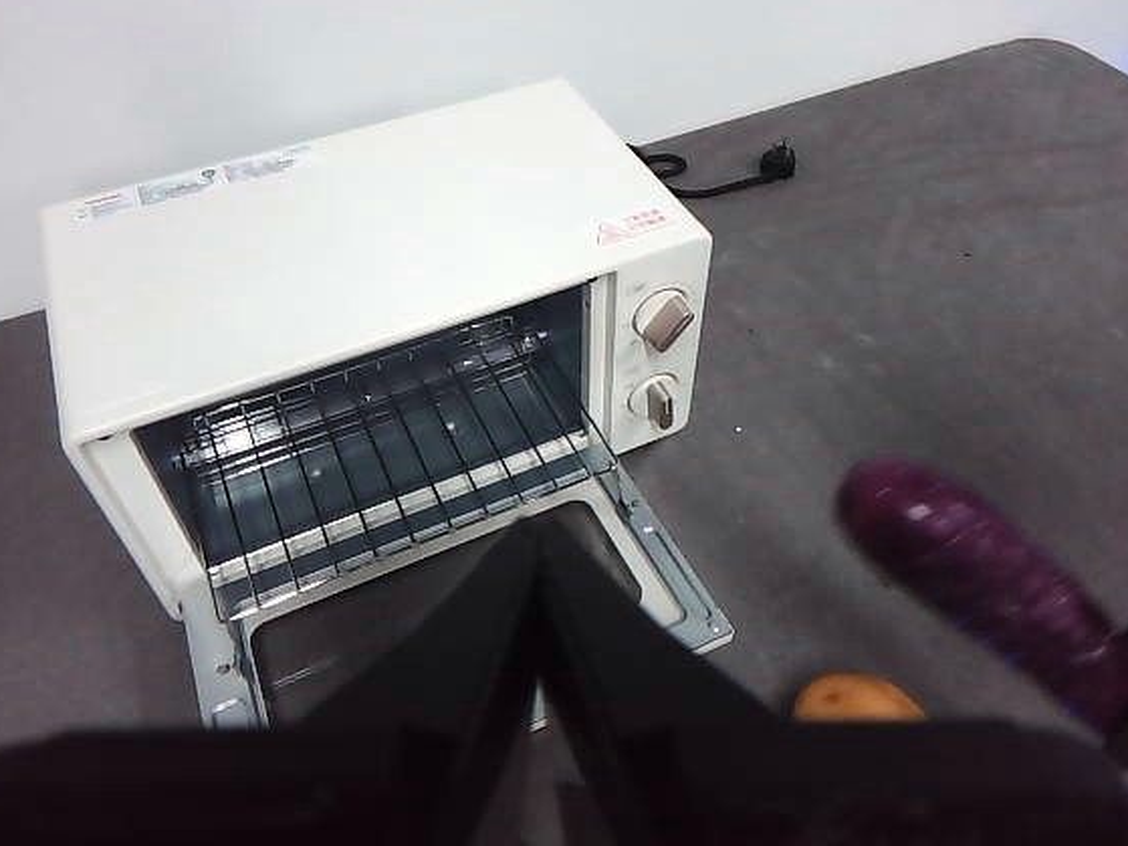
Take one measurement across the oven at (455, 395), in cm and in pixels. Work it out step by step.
Physical span: about 36.2 cm
Endpoints: (72, 461), (694, 354)
Span in the image = sqrt((694 - 72)^2 + (461 - 354)^2) = 631 px
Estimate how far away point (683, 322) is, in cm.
54.5
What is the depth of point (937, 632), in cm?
57.3
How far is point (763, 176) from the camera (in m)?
0.914
